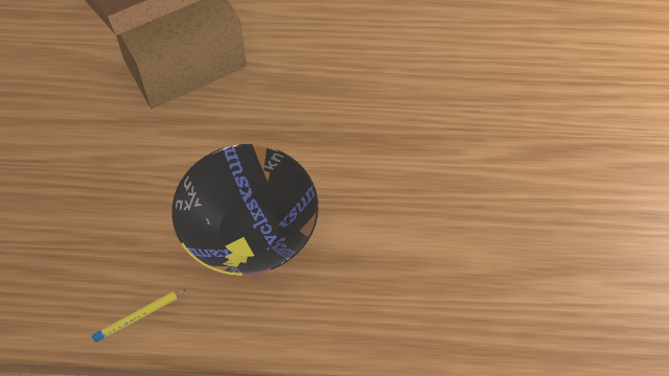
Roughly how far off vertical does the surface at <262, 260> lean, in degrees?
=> 40°.
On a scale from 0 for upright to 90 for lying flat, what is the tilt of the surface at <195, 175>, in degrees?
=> 32°.
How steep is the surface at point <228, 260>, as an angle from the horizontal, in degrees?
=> 51°.
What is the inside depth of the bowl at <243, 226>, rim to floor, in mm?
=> 44 mm.
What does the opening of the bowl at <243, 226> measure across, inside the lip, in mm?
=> 119 mm.
